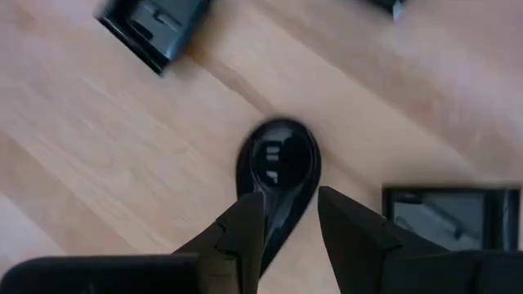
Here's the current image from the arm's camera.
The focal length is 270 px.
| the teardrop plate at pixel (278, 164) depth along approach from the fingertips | 50 millimeters |
